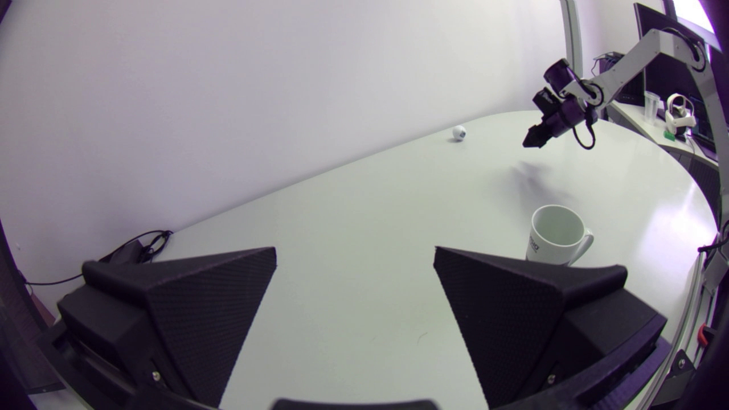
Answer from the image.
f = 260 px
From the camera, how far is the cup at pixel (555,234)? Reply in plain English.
Estimated at 28.7 centimetres.
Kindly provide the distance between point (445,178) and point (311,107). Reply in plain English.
approx 39.3 centimetres
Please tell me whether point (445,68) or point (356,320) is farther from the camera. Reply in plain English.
Point (445,68) is deeper.
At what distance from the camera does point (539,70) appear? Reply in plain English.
The camera is 86.9 centimetres from point (539,70).
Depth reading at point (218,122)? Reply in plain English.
I'd estimate 60.6 centimetres.
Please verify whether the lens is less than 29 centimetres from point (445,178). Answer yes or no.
No
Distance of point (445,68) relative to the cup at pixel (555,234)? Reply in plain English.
It's about 64.0 centimetres.
